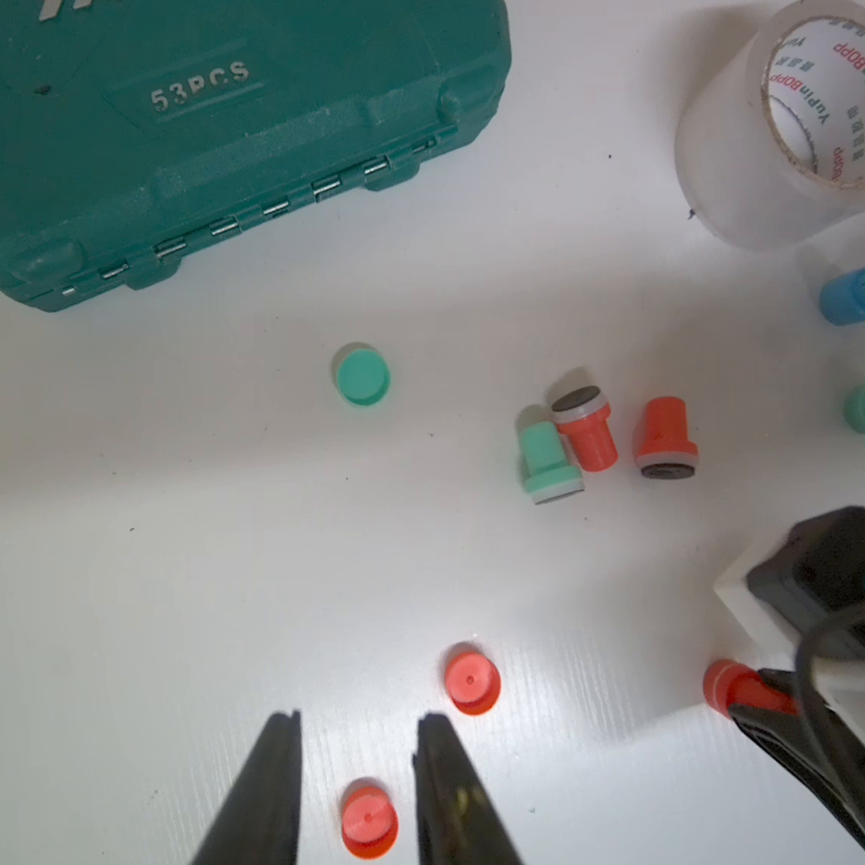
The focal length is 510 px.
(1) Imagine looking back at the camera from the far side of the scene. Would the green stamp be on your left or right compared to the tape roll?
Solution: right
(2) Would a line sliding down from the top of the photo reach the tape roll before the green stamp?
Solution: yes
(3) Should someone behind the camera, looking the same way, grab the tape roll with their right or left hand if they want to reach across their body?
Solution: left
(4) If you tore the picture into two strips with a vertical tear separating the green stamp from the green cap at x=360, y=374, which strip would the green stamp be on, the left or right strip?
Solution: right
